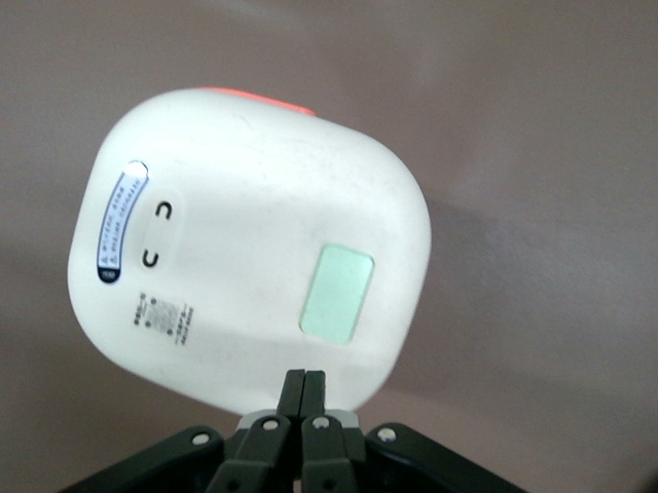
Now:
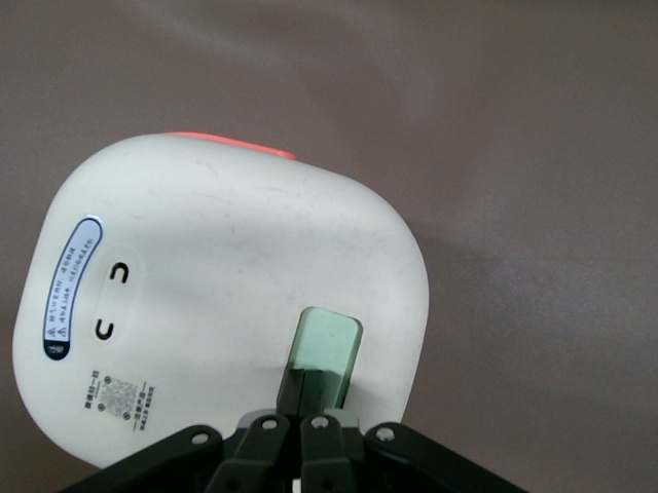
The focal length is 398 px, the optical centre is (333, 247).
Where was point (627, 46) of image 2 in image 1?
[630, 21]
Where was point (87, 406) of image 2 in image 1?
[136, 323]
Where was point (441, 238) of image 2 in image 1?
[442, 199]
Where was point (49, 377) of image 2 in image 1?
[102, 298]
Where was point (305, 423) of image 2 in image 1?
on the gripper
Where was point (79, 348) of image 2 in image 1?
[128, 274]
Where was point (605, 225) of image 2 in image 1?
[594, 192]
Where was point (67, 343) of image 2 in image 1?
[118, 270]
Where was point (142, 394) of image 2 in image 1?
[183, 314]
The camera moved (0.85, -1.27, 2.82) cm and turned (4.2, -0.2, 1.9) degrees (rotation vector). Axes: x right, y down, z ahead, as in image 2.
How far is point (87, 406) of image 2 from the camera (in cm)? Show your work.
Match in image 1: (136, 323)
Lens distortion: small
With the camera's turn undone = (136, 323) rotated by (-4.2, 0.2, -1.9) degrees = (137, 360)
Parallax in x = 137 - 87 = 50 px
Pixels from centre = 137 - 333 = -196 px
Depth = (focal length × move right - pixels from centre × move ahead) / parallax = (398 × 0.85 - (-196) × 2.82) / 50 = (338.3 - (-552.72)) / 50 = 891.02 / 50 = 17.8 cm
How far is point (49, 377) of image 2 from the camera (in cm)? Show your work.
Match in image 1: (102, 298)
Lens distortion: small
With the camera's turn undone = (102, 298) rotated by (-4.2, 0.2, -1.9) degrees = (103, 336)
Parallax in x = 103 - 49 = 54 px
Pixels from centre = 103 - 333 = -230 px
Depth = (focal length × move right - pixels from centre × move ahead) / parallax = (398 × 0.85 - (-230) × 2.82) / 54 = (338.3 - (-648.6)) / 54 = 986.9 / 54 = 18.3 cm
